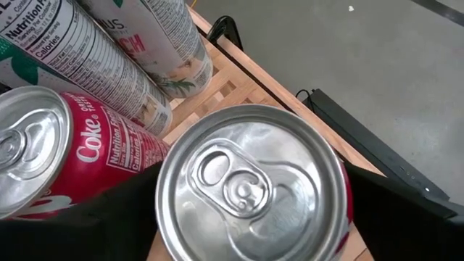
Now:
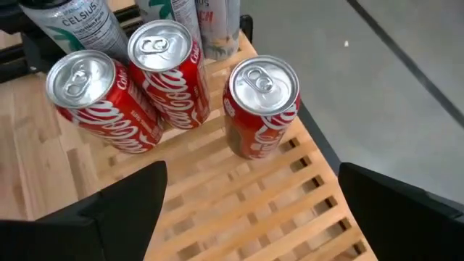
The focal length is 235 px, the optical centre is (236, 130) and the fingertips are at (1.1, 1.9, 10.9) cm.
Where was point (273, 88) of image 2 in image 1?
[272, 195]
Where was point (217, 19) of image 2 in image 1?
[151, 45]
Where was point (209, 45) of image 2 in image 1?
[165, 82]
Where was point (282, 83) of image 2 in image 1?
[294, 172]
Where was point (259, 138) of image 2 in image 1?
out of view
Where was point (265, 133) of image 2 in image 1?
out of view
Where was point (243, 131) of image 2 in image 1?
out of view
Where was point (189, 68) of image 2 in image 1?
[78, 177]
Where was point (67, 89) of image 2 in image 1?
out of view
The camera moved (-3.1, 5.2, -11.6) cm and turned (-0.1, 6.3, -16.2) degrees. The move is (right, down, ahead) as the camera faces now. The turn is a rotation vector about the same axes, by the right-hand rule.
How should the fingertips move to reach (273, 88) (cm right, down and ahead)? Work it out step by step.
Match in image 1: (272, 195)
Lens distortion: small
Without the rotation = (272, 195) rotated by (0.1, -6.3, 16.2) degrees = (227, 198)
Parallax in y = 198 - 88 = 110 px
Pixels from centre = 198 - 130 = 68 px
Depth = (focal length * move down - pixels from centre * move ahead) / parallax = (235 * 5.2 - 68 * (-11.6)) / 110 = (1222 - (-788.8)) / 110 = 2010.8 / 110 = 18.3 cm
Right of the camera = (x - centre x) * depth / focal length = (273 - 236) * 18.3 / 235 = 2.9 cm
Down from the camera = (y - centre y) * depth / focal length = (88 - 130) * 18.3 / 235 = -3.3 cm
Offset = (right, down, depth) - fingertips = (2.9, -3.3, 18.3) - (1.1, 1.9, 10.9) = (1.8, -5.2, 7.4) cm
Between the fingers? no
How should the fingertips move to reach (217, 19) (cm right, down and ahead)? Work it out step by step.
Match in image 1: (151, 45)
Lens distortion: small
Without the rotation = (151, 45) rotated by (0.1, -6.3, 16.2) degrees = (150, 16)
Parallax in x = 150 - 217 = -67 px
Pixels from centre = 150 - 236 = -86 px
Depth = (focal length * move right - pixels from centre * move ahead) / parallax = (235 * (-3.1) - (-86) * (-11.6)) / (-67) = (-728.5 - 997.6) / (-67) = -1726.1 / (-67) = 25.8 cm
Right of the camera = (x - centre x) * depth / focal length = (217 - 236) * 25.8 / 235 = -2.1 cm
Down from the camera = (y - centre y) * depth / focal length = (19 - 130) * 25.8 / 235 = -12.2 cm
Offset = (right, down, depth) - fingertips = (-2.1, -12.2, 25.8) - (1.1, 1.9, 10.9) = (-3.2, -14.1, 14.9) cm
Between the fingers? no
